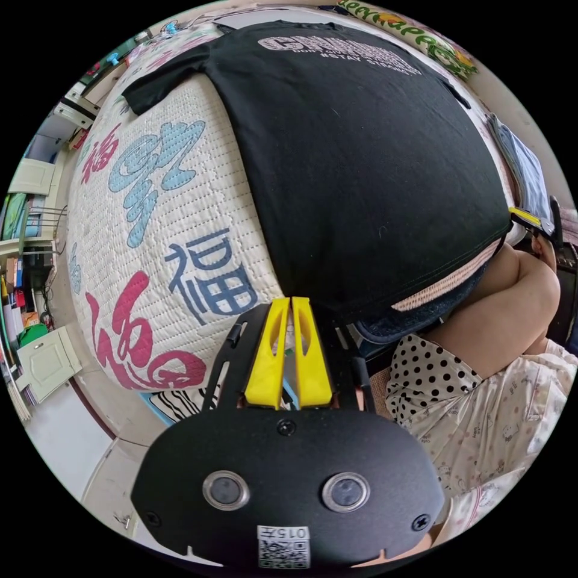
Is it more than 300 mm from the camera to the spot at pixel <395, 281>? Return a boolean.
False
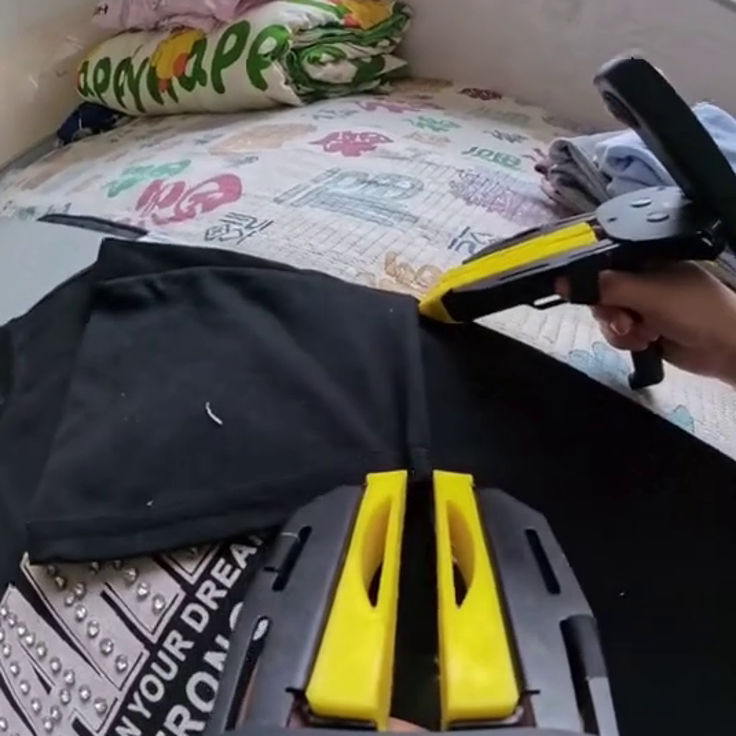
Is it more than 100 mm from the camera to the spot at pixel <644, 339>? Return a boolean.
True
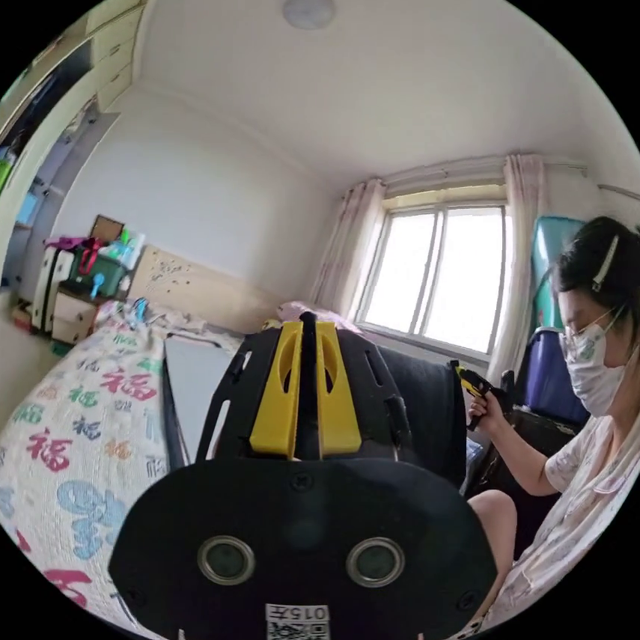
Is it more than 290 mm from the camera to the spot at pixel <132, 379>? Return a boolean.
True
